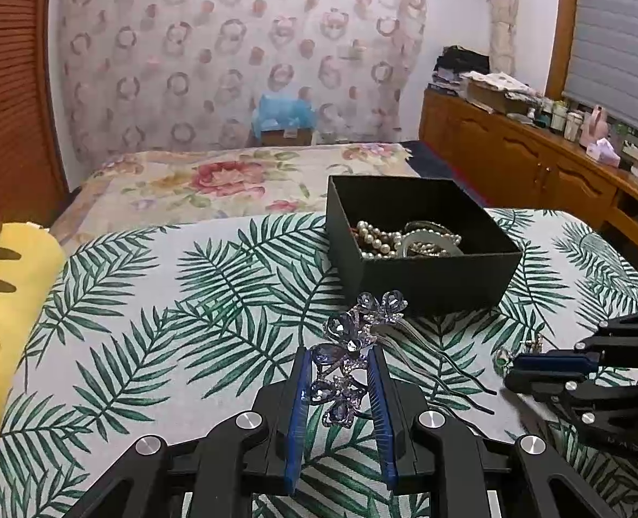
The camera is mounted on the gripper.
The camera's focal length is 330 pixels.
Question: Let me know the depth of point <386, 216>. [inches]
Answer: 12.6

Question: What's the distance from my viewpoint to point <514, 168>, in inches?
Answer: 56.2

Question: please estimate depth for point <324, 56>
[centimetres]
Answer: 180.6

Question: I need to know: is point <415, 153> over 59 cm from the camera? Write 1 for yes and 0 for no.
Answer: 1

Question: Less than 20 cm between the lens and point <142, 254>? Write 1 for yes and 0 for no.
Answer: 0

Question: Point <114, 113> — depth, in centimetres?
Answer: 162.8

